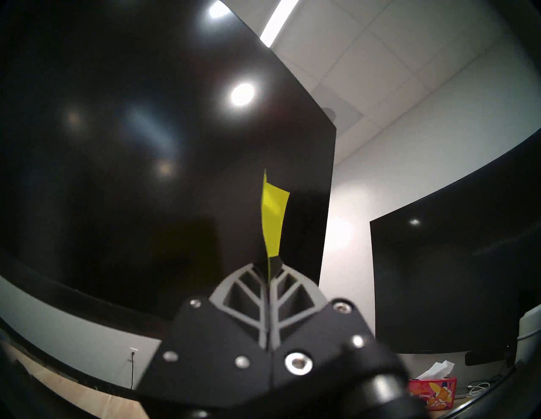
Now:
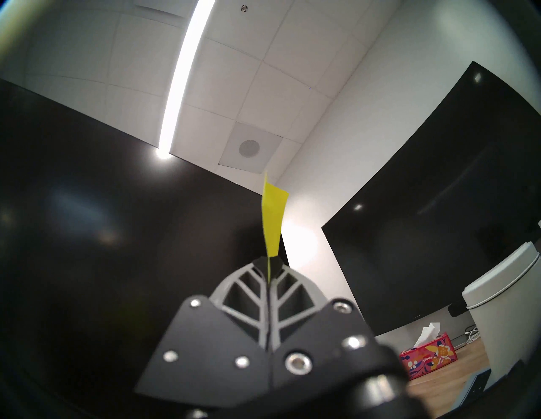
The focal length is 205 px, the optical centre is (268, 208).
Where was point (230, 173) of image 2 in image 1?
hidden
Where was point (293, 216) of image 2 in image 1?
[340, 204]
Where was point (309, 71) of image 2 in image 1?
[412, 54]
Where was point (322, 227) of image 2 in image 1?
[370, 222]
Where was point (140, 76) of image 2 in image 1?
[237, 12]
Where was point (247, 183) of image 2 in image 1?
hidden
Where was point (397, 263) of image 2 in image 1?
[437, 287]
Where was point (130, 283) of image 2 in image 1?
[114, 73]
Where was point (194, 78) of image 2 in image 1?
[290, 26]
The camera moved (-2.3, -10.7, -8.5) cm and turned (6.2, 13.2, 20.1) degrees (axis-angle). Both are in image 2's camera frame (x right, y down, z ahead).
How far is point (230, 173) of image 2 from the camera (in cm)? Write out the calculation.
Same point in image 1: hidden, so can't triangulate
Estimated depth ≈ 262.8 cm
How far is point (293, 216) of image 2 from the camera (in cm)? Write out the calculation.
Same point in image 1: (340, 204)
Lens distortion: small
Corrected for the turn = (340, 204) rotated by (-6.2, -13.2, -20.1) degrees = (289, 210)
Disparity in y = 210 − 216 = -6 px, too small to triangulate
Estimated depth ≈ 247.2 cm
